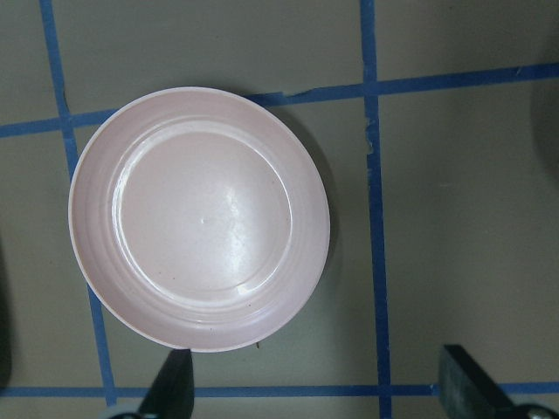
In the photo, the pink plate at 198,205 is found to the left of the gripper.
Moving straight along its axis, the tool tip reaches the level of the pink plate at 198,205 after 0.169 m.
